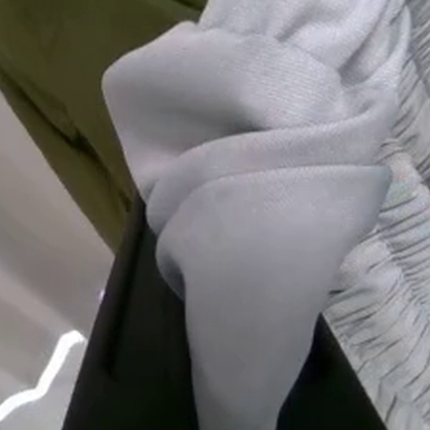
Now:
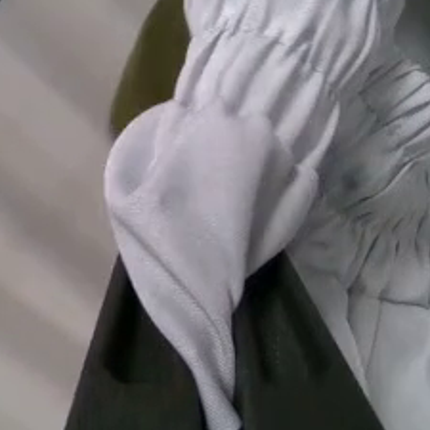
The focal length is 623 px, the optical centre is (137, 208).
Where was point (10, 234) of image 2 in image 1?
out of view
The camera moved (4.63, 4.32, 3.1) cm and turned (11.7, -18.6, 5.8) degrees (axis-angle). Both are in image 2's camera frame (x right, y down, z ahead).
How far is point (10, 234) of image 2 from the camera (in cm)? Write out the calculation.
Same point in image 1: out of view, so can't triangulate
Depth by eye: about 95.6 cm
